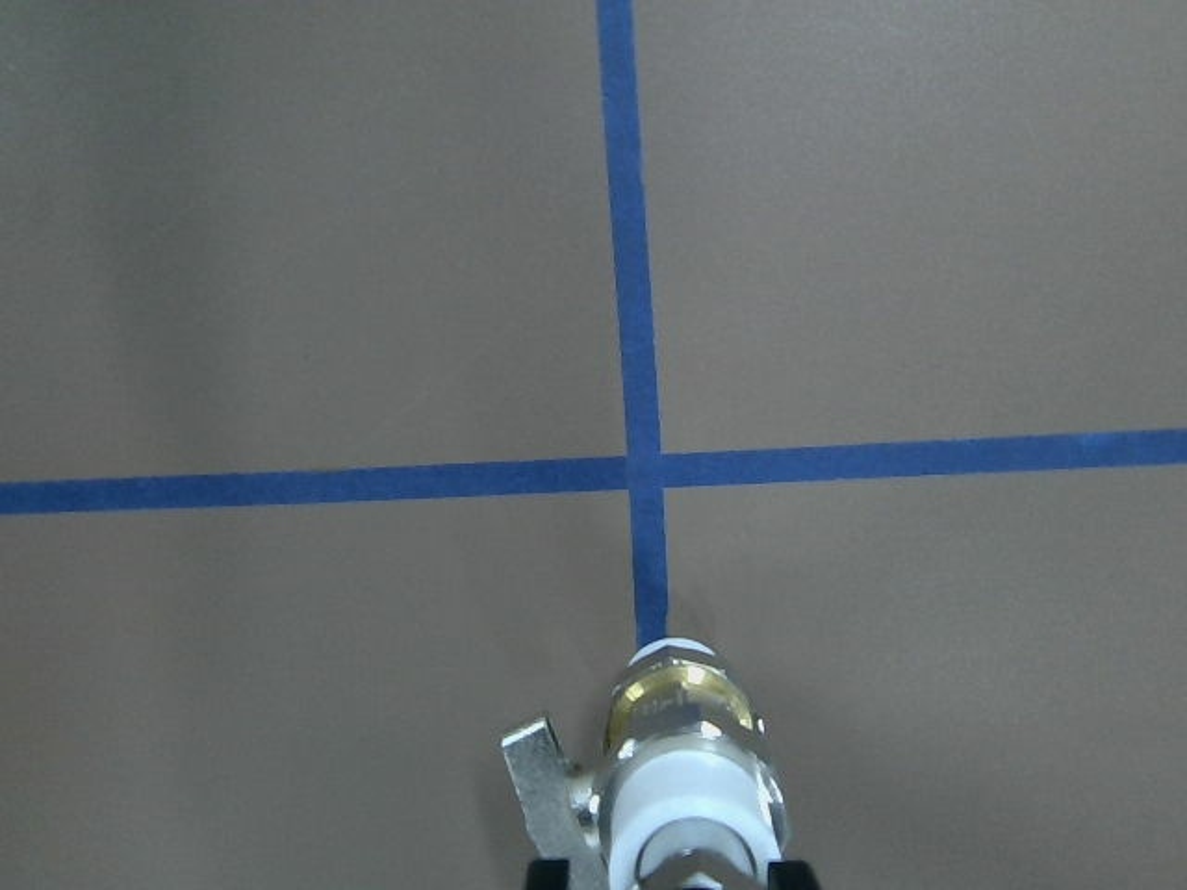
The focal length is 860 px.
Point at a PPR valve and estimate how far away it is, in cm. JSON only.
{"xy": [677, 807], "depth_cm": 16.3}
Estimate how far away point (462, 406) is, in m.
0.255
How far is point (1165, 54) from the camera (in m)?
0.235
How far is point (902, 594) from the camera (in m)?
0.251
